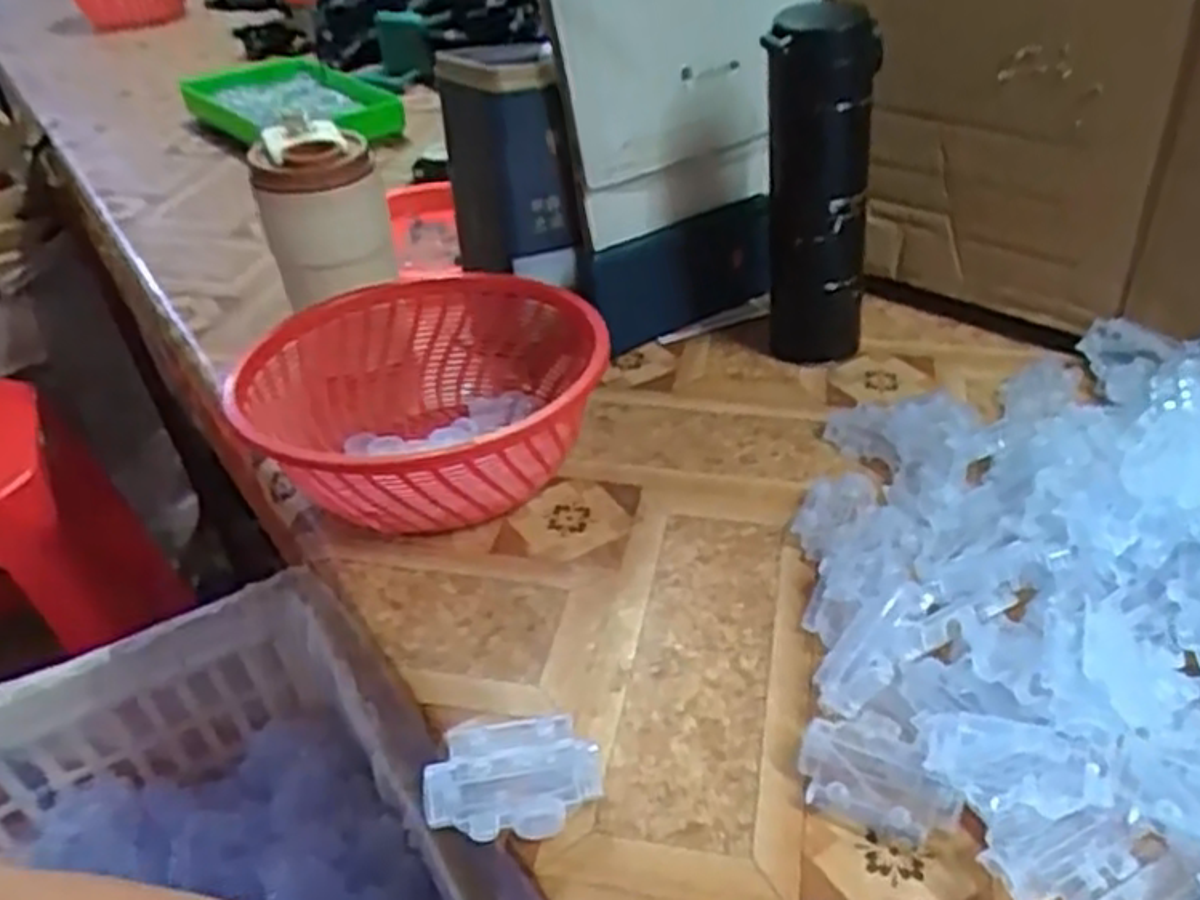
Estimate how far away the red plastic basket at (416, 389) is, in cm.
60.1
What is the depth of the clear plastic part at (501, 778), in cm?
41.3
